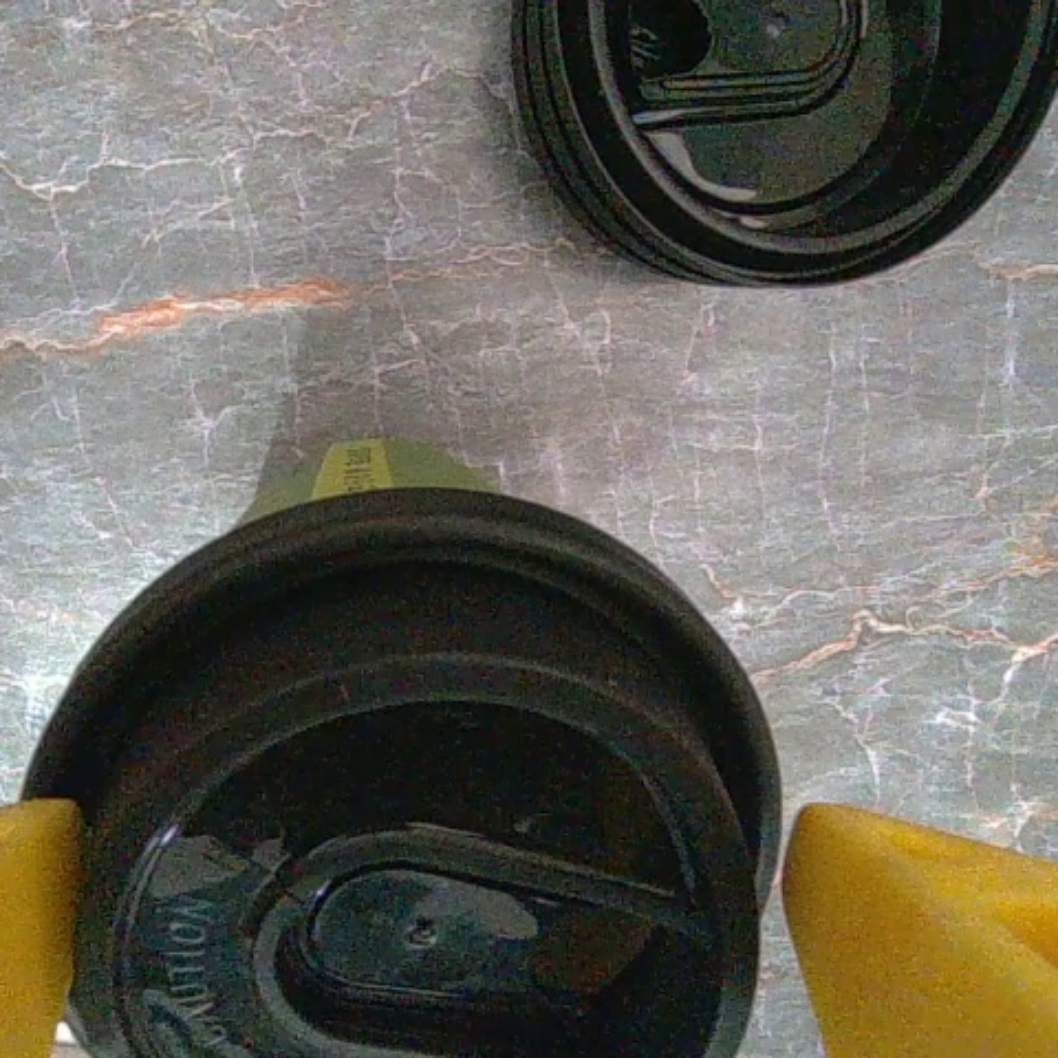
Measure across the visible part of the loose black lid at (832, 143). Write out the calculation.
Actual span ≈ 8.6 cm
Edges: (530, 143), (1032, 143)
Span in the image = 1032 - 530 = 502 px
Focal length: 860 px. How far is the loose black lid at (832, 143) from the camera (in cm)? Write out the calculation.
Depth = focal length × actual span / span in the image = 860 × 8.6 / 502 = 14.7 cm
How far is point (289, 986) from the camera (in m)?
0.09
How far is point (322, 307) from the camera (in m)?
0.19
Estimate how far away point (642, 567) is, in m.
0.10
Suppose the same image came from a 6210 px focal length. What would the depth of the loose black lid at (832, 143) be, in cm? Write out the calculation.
Depth = focal length × actual span / span in the image = 6210 × 8.6 / 502 = 106.4 cm
